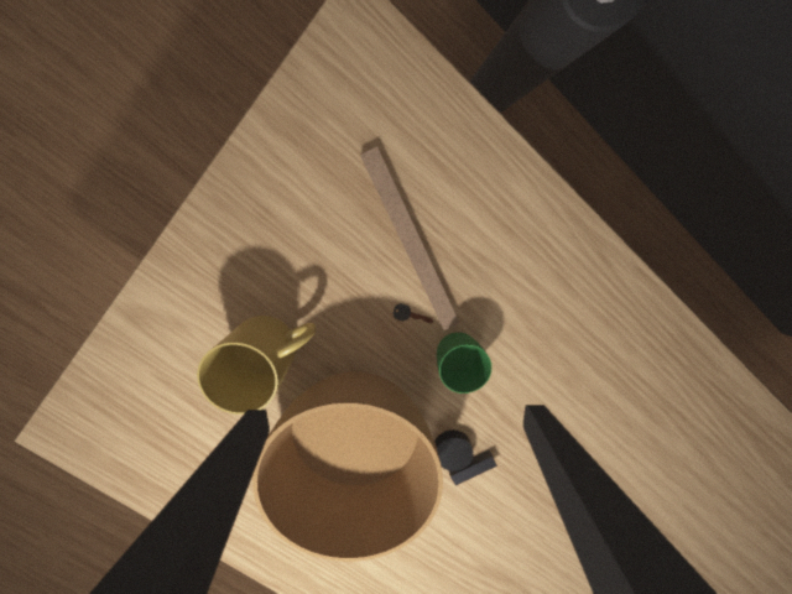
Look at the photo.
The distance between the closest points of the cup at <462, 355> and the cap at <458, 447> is 83 millimeters.
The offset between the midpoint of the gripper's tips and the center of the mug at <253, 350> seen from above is 179 millimeters.
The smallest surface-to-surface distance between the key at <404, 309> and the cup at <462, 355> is 23 millimeters.
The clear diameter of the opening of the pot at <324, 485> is 189 millimeters.
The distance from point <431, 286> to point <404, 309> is 44 millimeters.
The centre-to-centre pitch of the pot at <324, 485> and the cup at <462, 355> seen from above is 168 millimeters.
